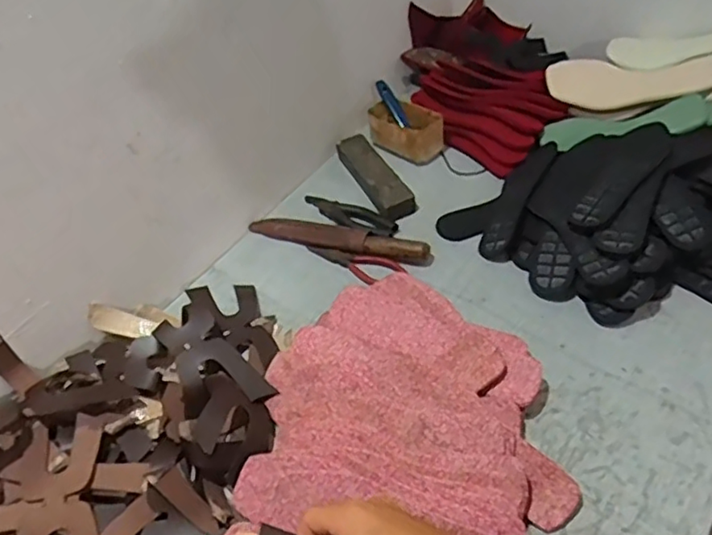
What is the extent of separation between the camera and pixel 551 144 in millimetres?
948

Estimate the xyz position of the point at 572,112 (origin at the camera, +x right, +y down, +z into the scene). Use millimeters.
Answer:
(350, -251, 995)

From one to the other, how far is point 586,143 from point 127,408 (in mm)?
737

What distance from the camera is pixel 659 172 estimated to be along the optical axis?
809 mm

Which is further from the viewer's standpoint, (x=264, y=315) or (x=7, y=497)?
(x=264, y=315)

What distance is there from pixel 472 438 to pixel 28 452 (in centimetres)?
46.3

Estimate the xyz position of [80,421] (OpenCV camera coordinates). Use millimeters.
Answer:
(-298, 166, 664)

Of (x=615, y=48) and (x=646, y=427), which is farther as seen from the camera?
(x=615, y=48)

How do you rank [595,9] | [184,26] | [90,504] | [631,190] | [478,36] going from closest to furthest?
[90,504] → [184,26] → [631,190] → [595,9] → [478,36]

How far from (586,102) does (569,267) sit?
0.37 metres

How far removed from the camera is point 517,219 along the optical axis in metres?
0.85

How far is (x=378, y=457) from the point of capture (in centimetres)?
61.8

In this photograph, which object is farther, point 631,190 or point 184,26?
point 631,190

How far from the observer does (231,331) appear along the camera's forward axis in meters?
0.80

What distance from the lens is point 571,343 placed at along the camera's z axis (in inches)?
28.94

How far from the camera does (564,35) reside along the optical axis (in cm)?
109.3

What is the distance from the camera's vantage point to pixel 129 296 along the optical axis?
0.80 m

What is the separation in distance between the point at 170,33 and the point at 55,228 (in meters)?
0.26

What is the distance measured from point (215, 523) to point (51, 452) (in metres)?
0.19

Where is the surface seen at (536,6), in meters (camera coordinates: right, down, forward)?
(0.317, -0.459, 1.085)

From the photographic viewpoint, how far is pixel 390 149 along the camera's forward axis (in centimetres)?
102.3

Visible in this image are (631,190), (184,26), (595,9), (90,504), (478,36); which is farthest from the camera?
(478,36)

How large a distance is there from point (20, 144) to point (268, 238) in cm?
37.5
